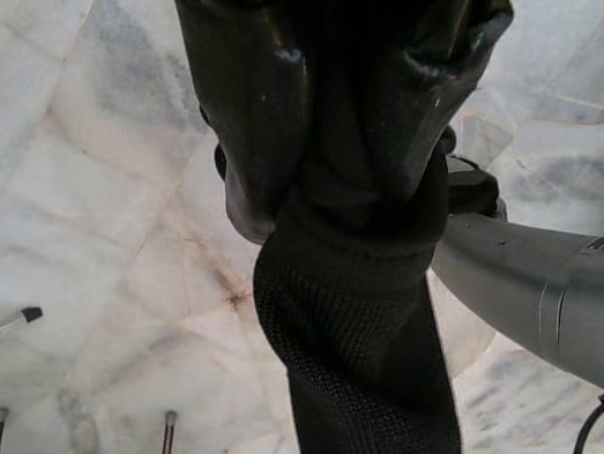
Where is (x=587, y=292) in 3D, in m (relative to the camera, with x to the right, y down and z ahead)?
(0.162, 0.038, 0.264)

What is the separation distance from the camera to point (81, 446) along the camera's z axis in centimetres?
106.2

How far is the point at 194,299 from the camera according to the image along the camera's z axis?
2.993ft

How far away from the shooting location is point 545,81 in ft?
2.52

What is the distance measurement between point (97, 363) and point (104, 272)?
0.23 meters

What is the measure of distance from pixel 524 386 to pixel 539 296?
0.88m

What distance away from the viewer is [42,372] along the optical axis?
0.96m

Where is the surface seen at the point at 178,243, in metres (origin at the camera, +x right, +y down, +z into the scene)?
(-0.234, 0.031, 0.859)

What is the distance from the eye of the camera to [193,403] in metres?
1.03

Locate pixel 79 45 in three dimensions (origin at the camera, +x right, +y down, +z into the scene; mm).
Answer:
(-350, -285, 718)

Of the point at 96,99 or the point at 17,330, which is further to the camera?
the point at 17,330

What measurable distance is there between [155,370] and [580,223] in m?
0.91

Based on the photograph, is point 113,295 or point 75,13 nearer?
point 75,13

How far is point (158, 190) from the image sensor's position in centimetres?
81.6

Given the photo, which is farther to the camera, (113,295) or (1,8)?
(113,295)

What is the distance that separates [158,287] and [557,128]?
0.78 meters

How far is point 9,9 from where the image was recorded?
696 millimetres

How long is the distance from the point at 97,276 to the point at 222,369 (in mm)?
332

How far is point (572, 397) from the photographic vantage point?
1.04 metres

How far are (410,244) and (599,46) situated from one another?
86.1 centimetres

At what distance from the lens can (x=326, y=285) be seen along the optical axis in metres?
0.07
